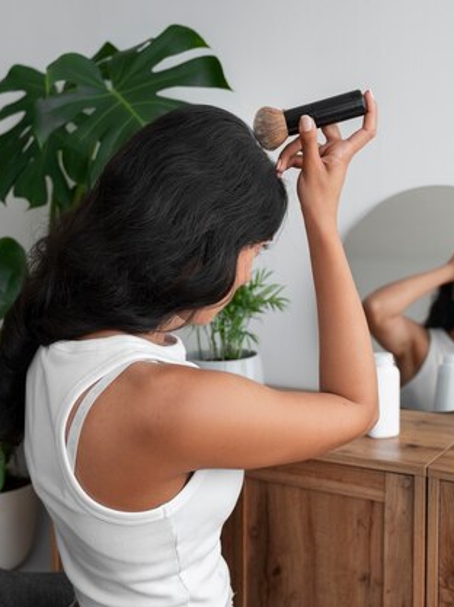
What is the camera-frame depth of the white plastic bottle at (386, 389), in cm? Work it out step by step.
Edge pixels: (389, 352), (382, 439)
Real size across the line of sight ≈ 16.6 cm
Size in the image = √((389 - 382)² + (439 - 352)²) = 87 px
Focal length ≈ 870 px
Depth = focal length × real size / size in the image = 870 × 16.6 / 87 = 166.0 cm
